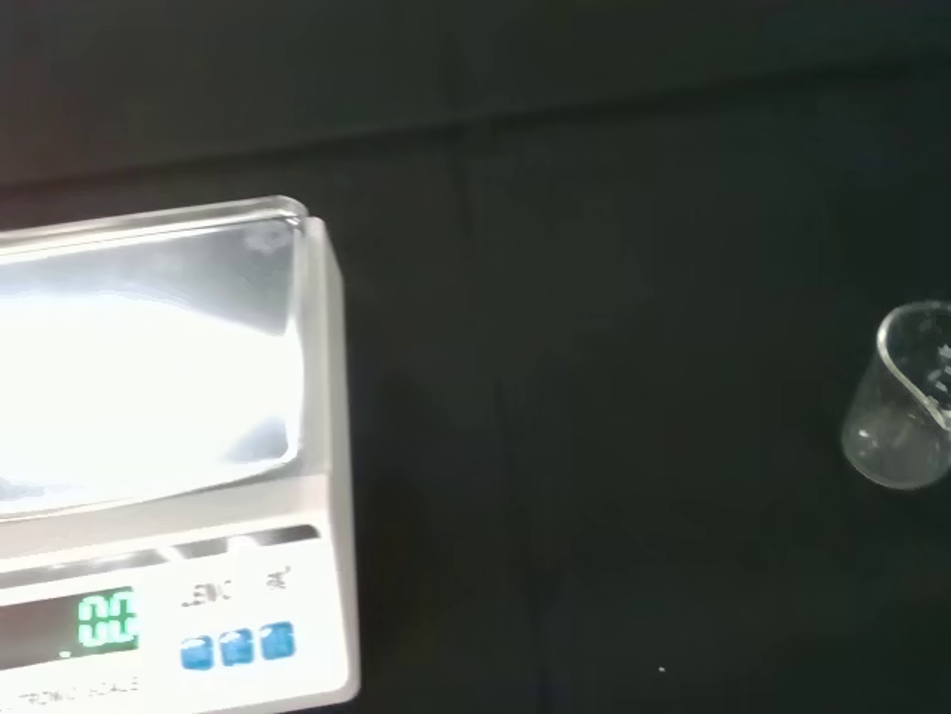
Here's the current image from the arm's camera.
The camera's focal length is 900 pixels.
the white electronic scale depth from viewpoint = 37.2 centimetres
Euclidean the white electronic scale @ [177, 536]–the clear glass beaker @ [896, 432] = 30.6 centimetres
